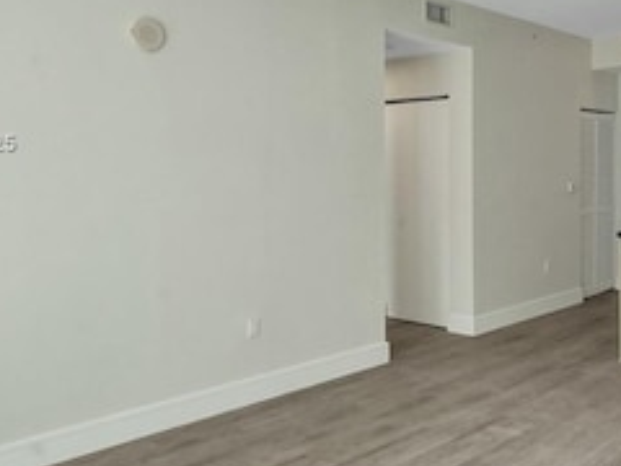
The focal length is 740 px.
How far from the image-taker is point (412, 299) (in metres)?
6.69

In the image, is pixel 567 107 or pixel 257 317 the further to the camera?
pixel 567 107

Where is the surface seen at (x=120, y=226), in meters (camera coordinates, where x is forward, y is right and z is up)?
(4.17, -0.90, 0.06)

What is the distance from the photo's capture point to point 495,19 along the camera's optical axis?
596cm

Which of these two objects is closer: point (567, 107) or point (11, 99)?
point (11, 99)

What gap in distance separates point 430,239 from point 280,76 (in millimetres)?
2360

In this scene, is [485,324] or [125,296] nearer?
[125,296]

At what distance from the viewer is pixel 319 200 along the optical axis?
495 cm

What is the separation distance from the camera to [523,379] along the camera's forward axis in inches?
188

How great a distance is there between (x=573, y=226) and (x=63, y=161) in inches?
187

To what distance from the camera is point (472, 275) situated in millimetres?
6005

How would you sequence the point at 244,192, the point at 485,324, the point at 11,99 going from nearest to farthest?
the point at 11,99
the point at 244,192
the point at 485,324

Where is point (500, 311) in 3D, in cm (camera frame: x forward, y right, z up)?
(626, 164, -68)

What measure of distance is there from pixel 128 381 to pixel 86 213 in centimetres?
90

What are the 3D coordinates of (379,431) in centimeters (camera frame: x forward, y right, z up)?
(411, 40, -104)

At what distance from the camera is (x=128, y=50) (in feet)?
13.5

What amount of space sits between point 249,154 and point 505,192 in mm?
2572

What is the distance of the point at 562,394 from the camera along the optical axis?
14.5 ft

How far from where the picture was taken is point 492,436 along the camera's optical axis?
12.7 feet

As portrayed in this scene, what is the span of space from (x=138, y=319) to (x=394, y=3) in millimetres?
2682

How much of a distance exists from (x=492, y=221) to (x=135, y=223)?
3.04 meters

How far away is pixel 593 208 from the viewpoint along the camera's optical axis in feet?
23.5

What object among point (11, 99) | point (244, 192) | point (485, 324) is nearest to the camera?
point (11, 99)
